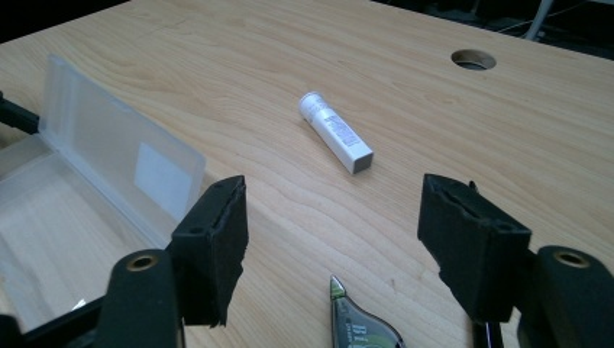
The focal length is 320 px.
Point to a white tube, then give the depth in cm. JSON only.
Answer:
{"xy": [333, 132], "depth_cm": 25.9}

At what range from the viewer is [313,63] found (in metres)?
0.373

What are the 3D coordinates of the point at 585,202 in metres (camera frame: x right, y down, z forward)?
(0.204, 0.021, 0.228)

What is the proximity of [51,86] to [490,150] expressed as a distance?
37.4 cm

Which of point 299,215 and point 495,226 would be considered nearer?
point 495,226

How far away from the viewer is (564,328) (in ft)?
0.168

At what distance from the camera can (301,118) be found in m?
0.306

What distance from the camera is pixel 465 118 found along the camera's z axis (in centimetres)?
29.6

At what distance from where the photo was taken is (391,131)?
28.8 centimetres

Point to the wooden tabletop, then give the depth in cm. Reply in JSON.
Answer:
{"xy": [448, 137], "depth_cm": 28.0}

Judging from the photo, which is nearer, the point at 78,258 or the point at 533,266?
the point at 533,266

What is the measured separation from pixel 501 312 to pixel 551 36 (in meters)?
2.228

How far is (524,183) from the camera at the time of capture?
0.795 feet

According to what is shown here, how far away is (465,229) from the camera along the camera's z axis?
0.076 metres

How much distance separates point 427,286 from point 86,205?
0.259 metres

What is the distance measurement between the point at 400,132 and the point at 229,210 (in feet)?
0.772

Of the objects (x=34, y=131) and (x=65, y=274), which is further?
(x=34, y=131)

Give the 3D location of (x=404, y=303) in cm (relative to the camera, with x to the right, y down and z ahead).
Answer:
(5.9, 7.7, 18.7)

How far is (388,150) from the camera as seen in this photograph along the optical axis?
0.893 ft

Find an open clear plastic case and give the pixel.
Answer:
[87, 189]
